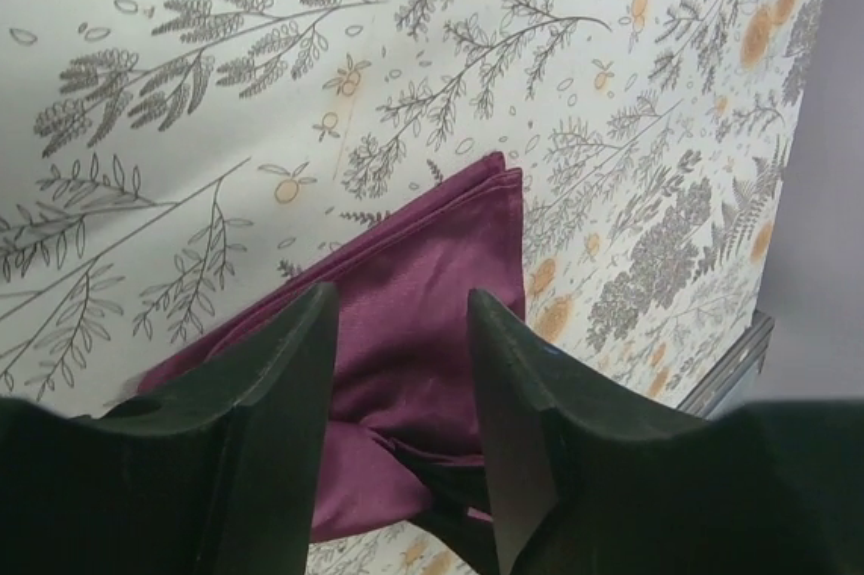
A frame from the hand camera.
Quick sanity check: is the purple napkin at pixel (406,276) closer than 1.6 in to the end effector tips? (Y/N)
N

